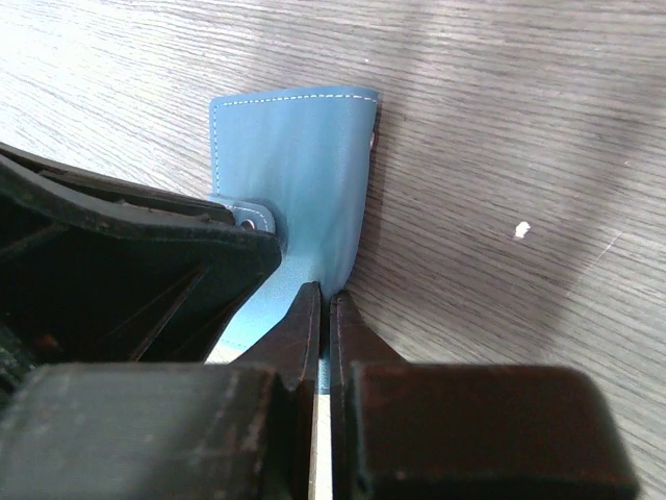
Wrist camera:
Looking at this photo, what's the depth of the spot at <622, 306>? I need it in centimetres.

10.6 centimetres.

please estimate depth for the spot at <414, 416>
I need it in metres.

0.034 metres.

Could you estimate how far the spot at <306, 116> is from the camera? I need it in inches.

5.4 inches.

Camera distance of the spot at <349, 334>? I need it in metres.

0.099 metres.

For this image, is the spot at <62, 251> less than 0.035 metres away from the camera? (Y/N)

N.

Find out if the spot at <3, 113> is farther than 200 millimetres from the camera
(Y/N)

Y.

